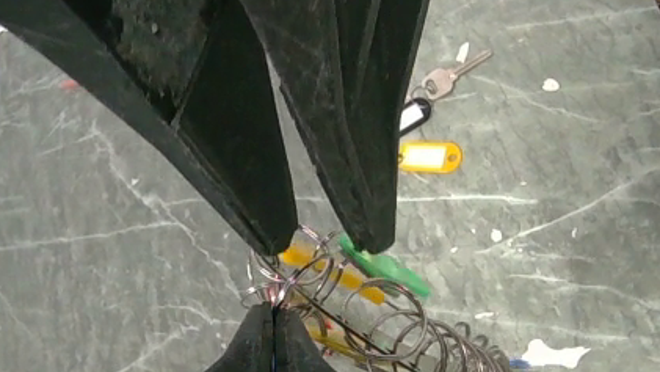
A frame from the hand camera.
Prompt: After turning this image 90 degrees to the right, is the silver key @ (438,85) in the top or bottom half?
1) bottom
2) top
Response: 1

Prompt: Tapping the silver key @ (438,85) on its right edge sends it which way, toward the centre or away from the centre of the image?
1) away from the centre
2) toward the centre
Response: 2

